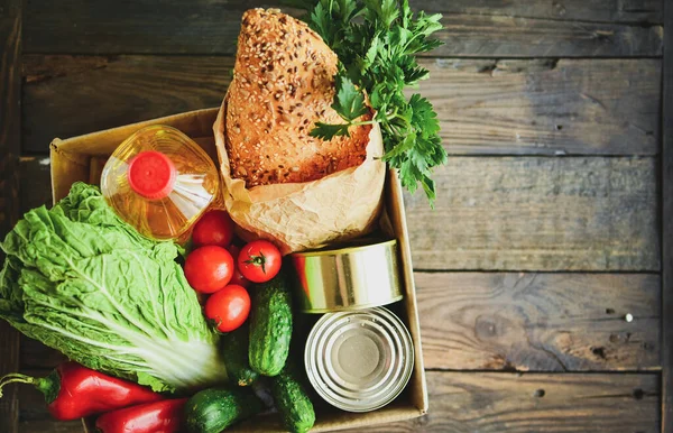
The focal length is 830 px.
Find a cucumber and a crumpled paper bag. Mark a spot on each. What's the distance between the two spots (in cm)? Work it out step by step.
Cucumber: at (270, 326), depth ≈ 73.4 cm
Crumpled paper bag: at (305, 200), depth ≈ 70.1 cm
Difference in the image plane ≈ 11.6 cm
Depth difference = 73.4 - 70.1 = 3.3 cm
Total distance = sqrt(difference in the image plane^2 + depth difference^2) = sqrt(11.6^2 + 3.3^2) = 12.1 cm
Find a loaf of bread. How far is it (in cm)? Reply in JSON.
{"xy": [284, 106], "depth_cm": 67.8}
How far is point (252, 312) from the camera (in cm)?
76.9
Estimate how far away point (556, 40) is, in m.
0.86
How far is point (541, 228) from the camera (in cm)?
86.3
